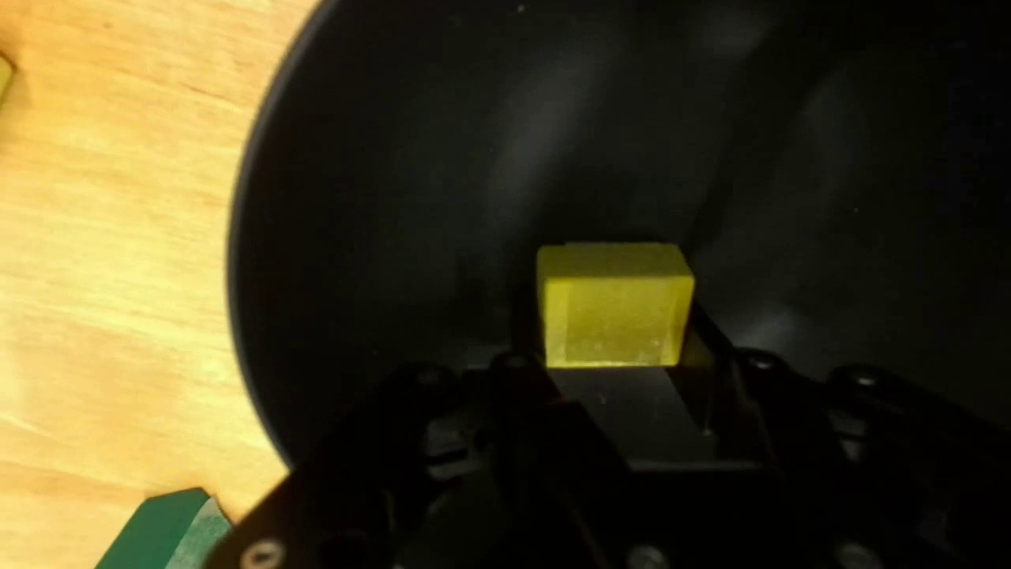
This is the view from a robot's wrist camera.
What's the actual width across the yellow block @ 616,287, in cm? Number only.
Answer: 3.8
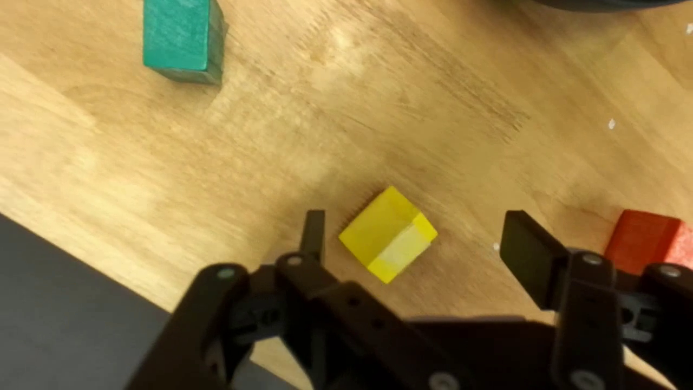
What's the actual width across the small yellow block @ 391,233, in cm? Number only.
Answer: 4.1
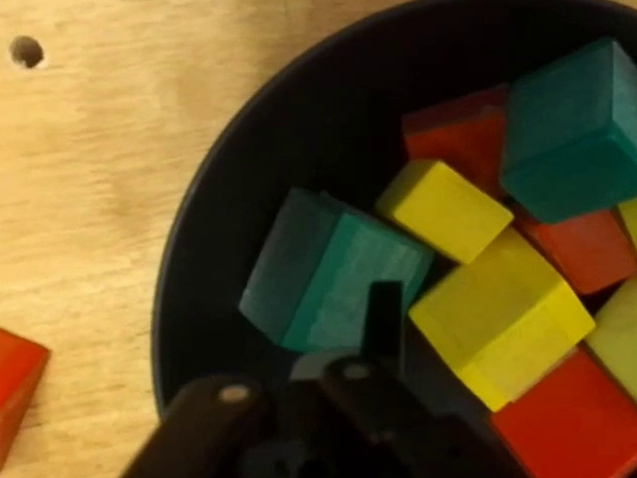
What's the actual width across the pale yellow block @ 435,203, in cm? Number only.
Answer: 2.0
